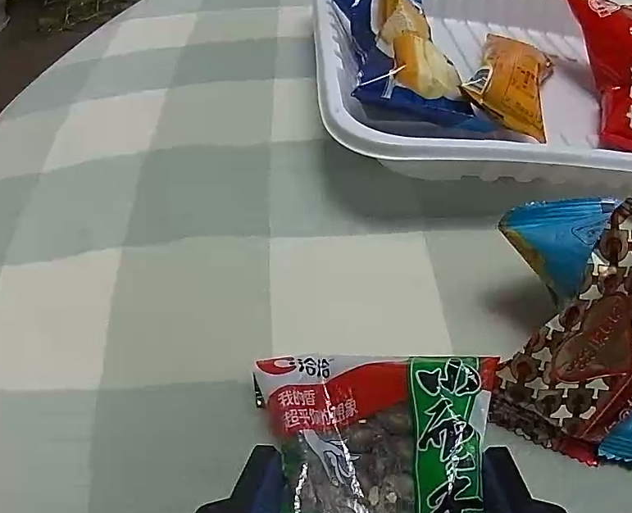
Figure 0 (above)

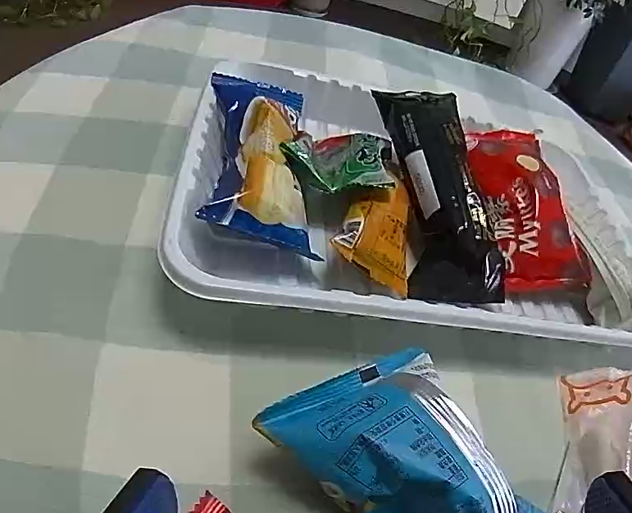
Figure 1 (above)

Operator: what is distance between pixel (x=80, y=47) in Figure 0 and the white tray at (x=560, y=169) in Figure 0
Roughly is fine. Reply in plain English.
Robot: Somewhere around 295 mm.
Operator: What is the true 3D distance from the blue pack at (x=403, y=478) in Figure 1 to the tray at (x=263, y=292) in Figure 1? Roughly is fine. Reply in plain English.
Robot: ~86 mm
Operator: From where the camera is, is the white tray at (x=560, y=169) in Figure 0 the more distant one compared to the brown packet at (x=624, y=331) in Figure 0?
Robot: Yes
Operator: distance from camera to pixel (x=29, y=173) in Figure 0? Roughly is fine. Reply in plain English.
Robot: It's about 207 mm away.
